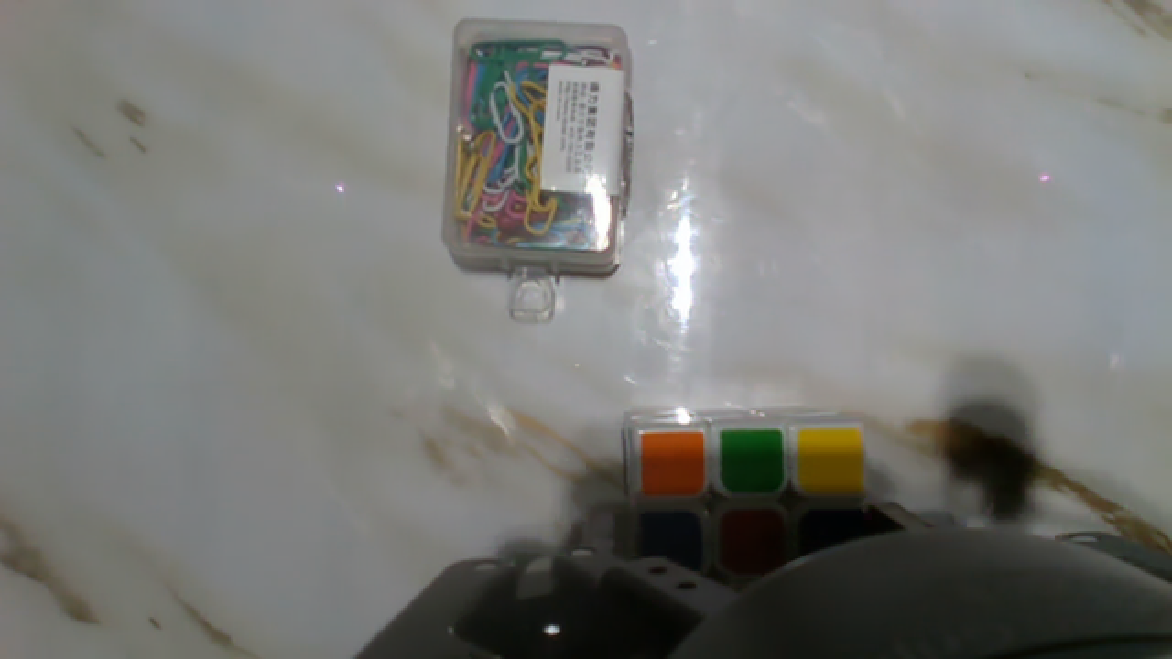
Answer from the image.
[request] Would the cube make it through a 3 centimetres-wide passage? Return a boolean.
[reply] True
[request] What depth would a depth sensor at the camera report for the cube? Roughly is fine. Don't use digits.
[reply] Eighteen centimetres
